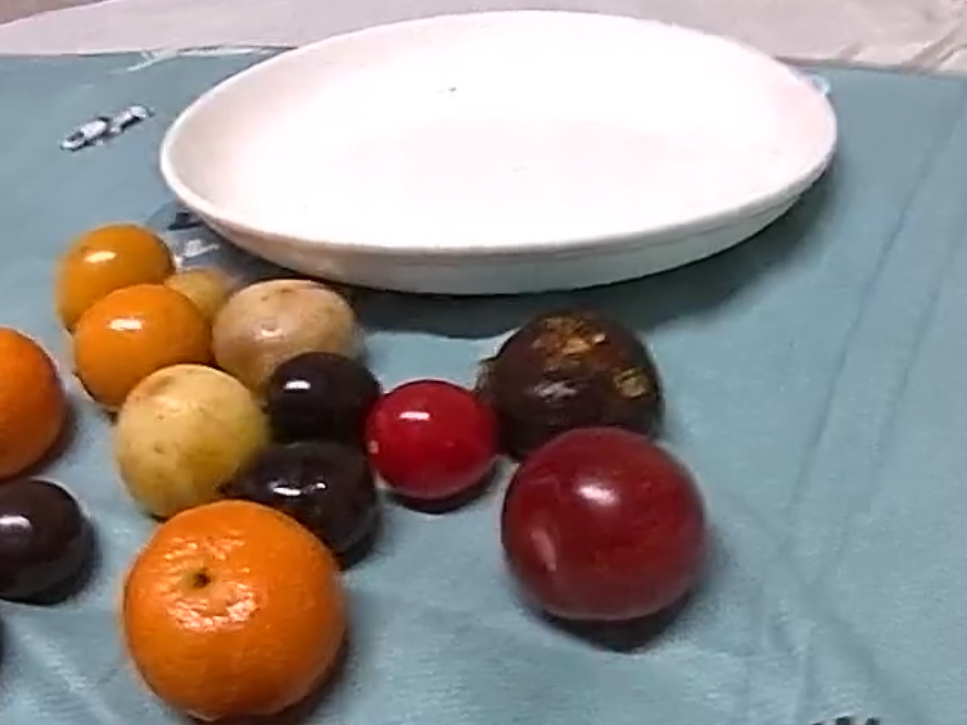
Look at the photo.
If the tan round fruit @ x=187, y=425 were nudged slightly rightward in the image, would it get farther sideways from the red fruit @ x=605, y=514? no
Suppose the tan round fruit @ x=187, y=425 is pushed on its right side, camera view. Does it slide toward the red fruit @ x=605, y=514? no
